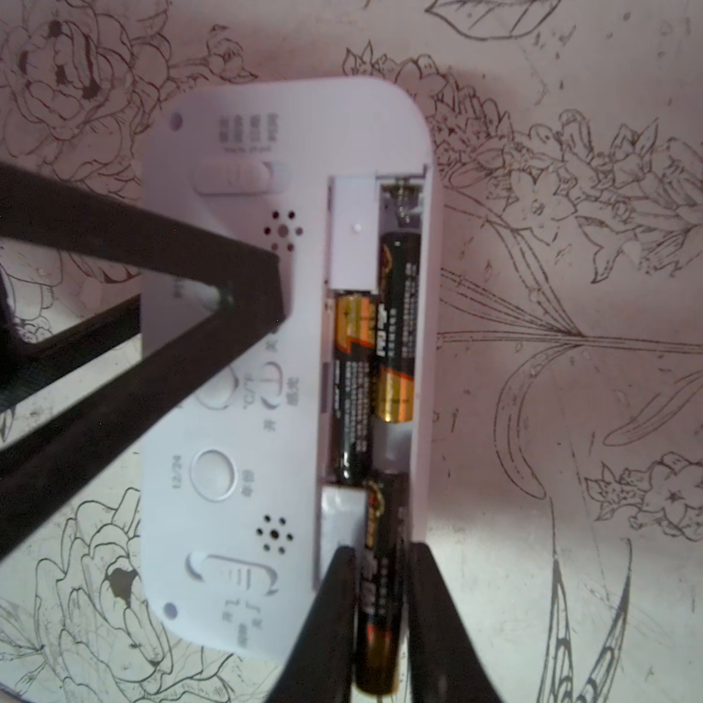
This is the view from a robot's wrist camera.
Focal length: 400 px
range to the alarm at (247, 389): 9.9 cm.
required lateral move for the alarm at (247, 389): Left.
tool-frame planar TCP move to the battery at (378, 633): Left by 0.1 cm / down by 0.6 cm.
